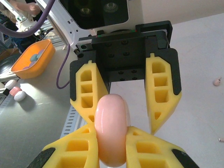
**Question:** Give the along-axis distance from the fingertip plane to the pale earbud at [217, 82]. (in mm) Digits only.
**Answer:** 243

**Question:** How far to the left or right of where the gripper is pointing is the pale earbud at [217, 82], in mm? Digits only. Positive means left.
**Answer:** -264

